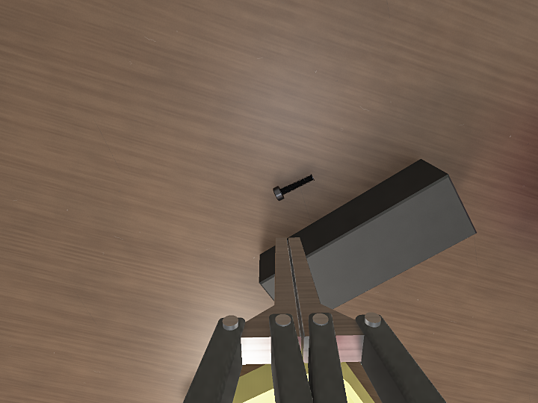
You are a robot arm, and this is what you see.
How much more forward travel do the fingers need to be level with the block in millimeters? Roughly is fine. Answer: around 77mm
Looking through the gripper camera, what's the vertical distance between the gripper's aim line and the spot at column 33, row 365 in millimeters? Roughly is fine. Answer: 200mm down
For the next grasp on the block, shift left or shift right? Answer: right
